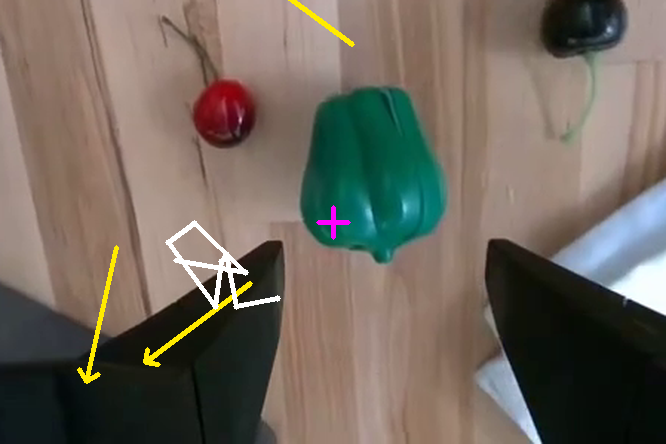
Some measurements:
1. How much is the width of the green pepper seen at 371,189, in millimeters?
45
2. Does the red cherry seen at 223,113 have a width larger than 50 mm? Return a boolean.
False
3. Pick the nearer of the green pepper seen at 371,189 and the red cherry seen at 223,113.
green pepper
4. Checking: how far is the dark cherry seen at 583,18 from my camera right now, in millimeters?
150
